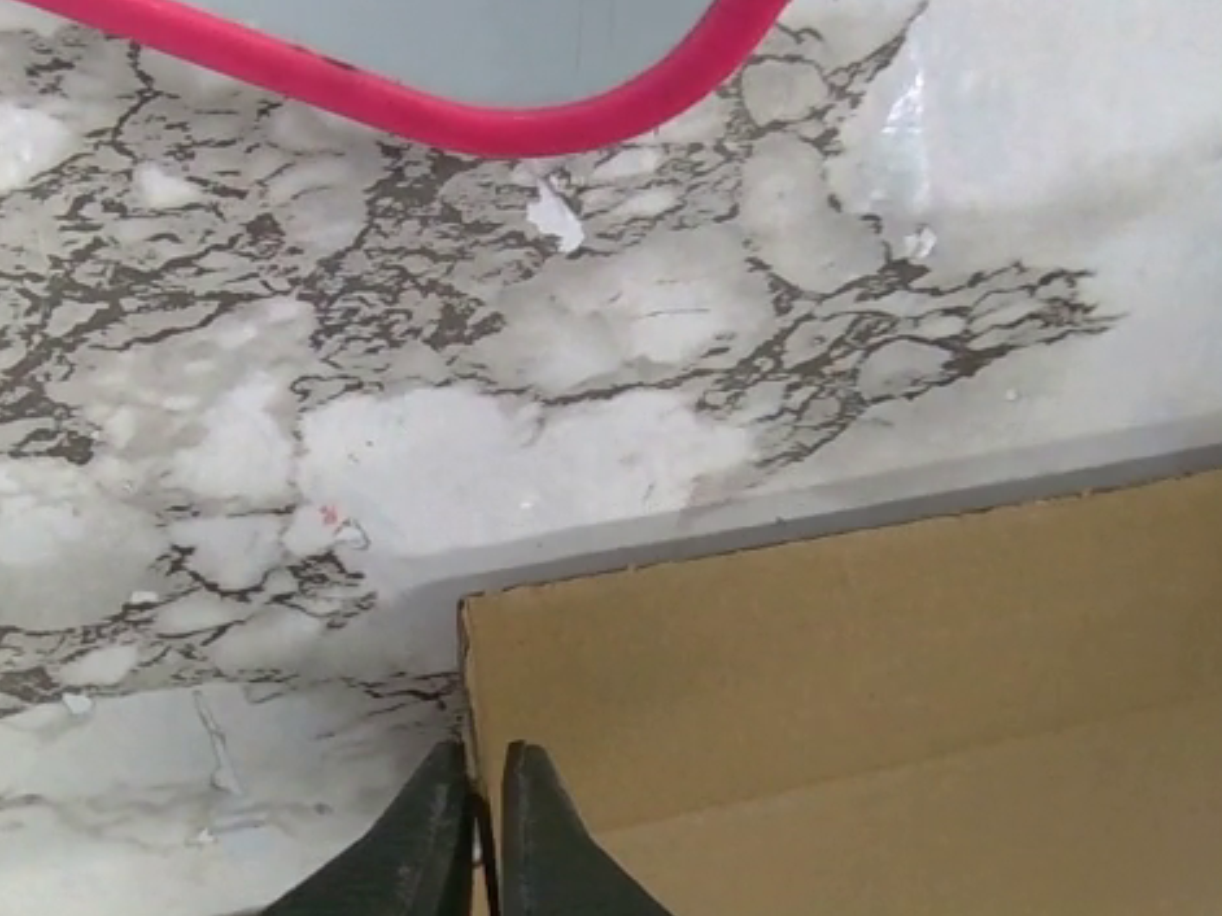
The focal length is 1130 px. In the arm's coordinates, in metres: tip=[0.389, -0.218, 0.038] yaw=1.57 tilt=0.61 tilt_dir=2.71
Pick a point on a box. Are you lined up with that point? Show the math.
Box: pixel (1013, 727)
Where the gripper would land if lowered straight down: (461, 714)
Error right in the image ≈ 0.099 m
Error up in the image ≈ -0.014 m
Image right, in the arm's axes = (cos(yaw), sin(yaw)) = (cos(1.57), sin(1.57)) = (0.001, 1.000)
Image up, in the arm's axes = (-sin(yaw), cos(yaw)) = (-1.000, 0.001)
Move = error right * image right + error up * image up = 0.099 * (0.001, 1.000) + (-0.014) * (-1.000, 0.001) = (0.014, 0.099) m
Target = tip + move = (0.389, -0.218) + (0.014, 0.099) = (0.403, -0.119) m
Distance to move = sqrt(0.014^2 + 0.099^2) = 0.100 m
Lined up (within 0.02 m)? 0.100 >= 0.02, so no
